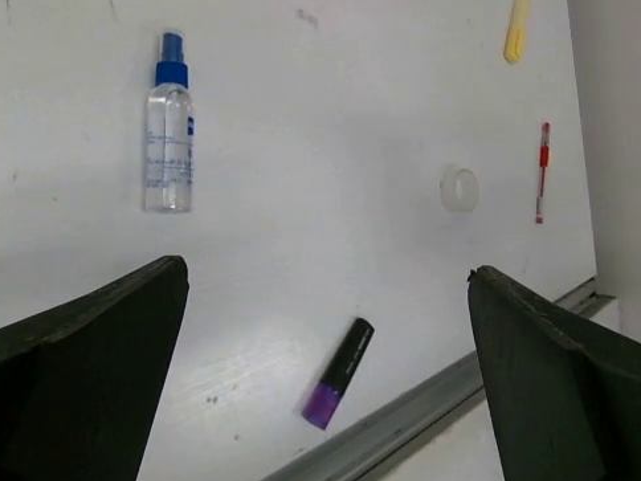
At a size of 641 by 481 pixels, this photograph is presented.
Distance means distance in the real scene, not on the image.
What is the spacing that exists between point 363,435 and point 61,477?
1.505 ft

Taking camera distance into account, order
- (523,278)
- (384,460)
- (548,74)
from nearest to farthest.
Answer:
(384,460) < (523,278) < (548,74)

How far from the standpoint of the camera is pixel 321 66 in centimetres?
47.7

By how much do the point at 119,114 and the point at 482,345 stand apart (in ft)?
1.04

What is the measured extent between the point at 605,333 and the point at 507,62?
678mm

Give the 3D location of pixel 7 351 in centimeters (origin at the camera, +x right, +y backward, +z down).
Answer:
(-4.8, -8.2, 1.7)

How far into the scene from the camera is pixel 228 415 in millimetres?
422

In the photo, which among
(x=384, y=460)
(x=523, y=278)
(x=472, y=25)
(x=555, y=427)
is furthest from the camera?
(x=523, y=278)

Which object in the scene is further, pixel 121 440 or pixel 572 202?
pixel 572 202

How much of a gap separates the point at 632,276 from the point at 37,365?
0.98 meters

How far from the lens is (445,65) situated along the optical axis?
0.60 meters

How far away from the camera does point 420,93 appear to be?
56.6 centimetres

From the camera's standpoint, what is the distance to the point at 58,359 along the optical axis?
89 mm

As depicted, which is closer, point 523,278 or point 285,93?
point 285,93

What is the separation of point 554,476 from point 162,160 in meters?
0.33

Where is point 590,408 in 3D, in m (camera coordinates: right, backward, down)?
(0.039, -0.074, 0.024)

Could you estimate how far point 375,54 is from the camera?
0.52 metres

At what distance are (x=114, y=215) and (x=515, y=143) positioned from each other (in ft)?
1.76

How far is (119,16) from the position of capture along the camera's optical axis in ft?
1.19

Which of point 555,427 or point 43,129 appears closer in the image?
point 555,427

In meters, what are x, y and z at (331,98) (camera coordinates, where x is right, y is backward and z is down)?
(0.011, -0.486, -0.134)

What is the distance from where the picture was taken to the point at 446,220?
59.8cm

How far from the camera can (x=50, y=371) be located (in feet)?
0.28
